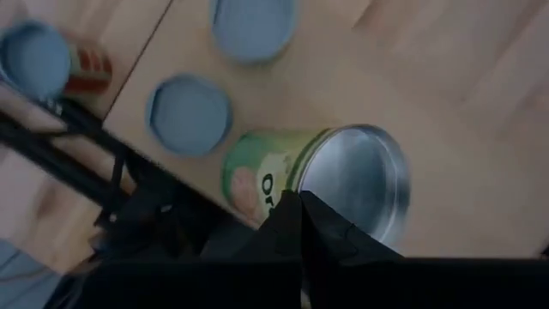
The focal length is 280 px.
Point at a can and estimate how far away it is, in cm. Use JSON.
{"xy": [56, 67], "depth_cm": 23.6}
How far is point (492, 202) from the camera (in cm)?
25.9
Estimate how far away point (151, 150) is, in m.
0.258
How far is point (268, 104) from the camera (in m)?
0.248
